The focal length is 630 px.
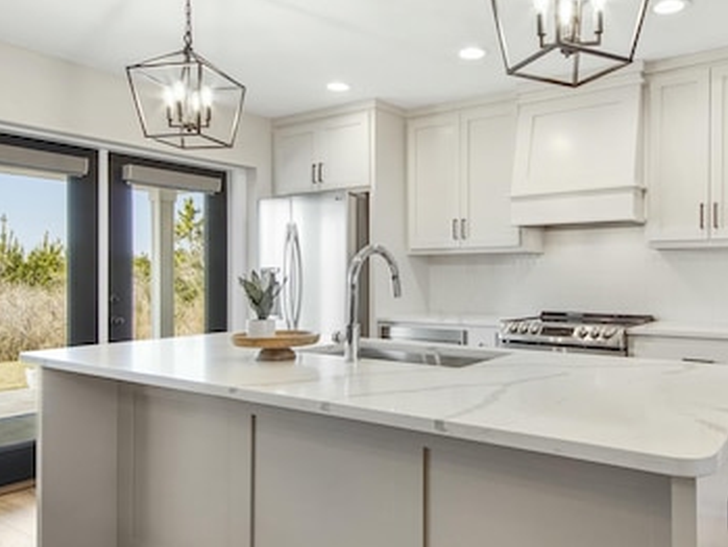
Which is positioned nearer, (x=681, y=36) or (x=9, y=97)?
(x=681, y=36)

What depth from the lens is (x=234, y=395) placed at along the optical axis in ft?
5.91

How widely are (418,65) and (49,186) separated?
2278 mm

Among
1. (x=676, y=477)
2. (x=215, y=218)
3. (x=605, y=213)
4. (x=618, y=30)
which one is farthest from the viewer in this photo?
(x=215, y=218)

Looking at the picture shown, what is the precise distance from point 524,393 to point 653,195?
234 centimetres

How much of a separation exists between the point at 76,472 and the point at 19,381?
1568mm

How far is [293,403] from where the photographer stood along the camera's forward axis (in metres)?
1.66

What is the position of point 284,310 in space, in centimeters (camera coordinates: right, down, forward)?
(-54, 26, 463)

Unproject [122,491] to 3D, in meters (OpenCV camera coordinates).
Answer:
(-0.93, 0.86, 2.67)

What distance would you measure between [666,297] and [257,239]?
2.95 metres

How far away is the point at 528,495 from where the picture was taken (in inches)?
57.9

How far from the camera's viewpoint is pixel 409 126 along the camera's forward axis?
4.63 m

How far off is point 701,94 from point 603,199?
2.54 feet

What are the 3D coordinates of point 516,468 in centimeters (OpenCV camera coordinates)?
(37, 47, 150)

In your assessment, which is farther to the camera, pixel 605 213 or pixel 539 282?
pixel 539 282

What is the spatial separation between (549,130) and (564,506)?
2849mm

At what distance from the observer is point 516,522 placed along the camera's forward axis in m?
1.49

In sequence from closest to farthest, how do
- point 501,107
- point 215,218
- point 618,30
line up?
point 618,30
point 501,107
point 215,218

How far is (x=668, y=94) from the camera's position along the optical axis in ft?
10.9

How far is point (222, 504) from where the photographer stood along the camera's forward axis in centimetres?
226

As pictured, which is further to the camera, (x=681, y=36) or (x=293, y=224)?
(x=293, y=224)

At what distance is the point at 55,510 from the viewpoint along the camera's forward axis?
8.39 feet

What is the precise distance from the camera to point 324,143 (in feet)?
15.4
